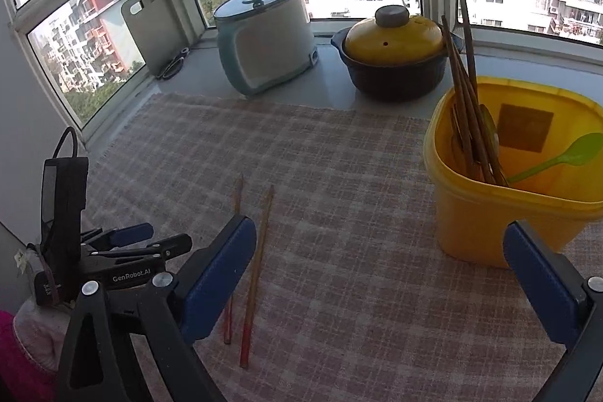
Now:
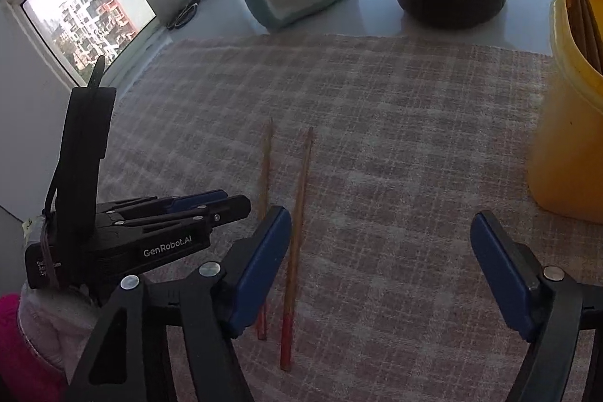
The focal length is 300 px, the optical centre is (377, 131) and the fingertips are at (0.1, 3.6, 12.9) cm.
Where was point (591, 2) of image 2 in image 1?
[478, 95]
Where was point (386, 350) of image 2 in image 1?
[319, 356]
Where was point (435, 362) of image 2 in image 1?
[356, 367]
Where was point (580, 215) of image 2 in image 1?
[480, 261]
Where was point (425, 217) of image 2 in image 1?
[353, 258]
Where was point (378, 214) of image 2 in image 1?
[317, 254]
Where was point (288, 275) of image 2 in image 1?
[249, 296]
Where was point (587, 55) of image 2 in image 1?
[471, 139]
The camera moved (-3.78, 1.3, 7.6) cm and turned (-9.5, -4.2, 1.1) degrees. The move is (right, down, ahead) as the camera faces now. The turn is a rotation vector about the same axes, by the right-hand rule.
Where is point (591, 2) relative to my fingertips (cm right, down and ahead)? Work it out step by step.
Same point in image 1: (478, 95)
Lens distortion: too large to triangulate
Estimated depth ≈ 14.7 cm
Right of the camera ≈ 14.1 cm
Down from the camera ≈ -8.5 cm
From the fingertips = (right, down, depth) - fingertips = (14.1, -8.5, 14.7) - (0.1, 3.6, 12.9) = (14.0, -12.1, 1.8) cm
Between the fingers? no
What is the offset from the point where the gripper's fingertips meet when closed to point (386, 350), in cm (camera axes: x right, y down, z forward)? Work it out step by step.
Same point in image 1: (319, 356)
Lens distortion: too large to triangulate
Estimated depth ≈ 16.5 cm
Right of the camera ≈ 0.6 cm
Down from the camera ≈ 15.1 cm
From the fingertips = (right, down, depth) - fingertips = (0.6, 15.1, 16.5) - (0.1, 3.6, 12.9) = (0.5, 11.5, 3.6) cm
Between the fingers? no
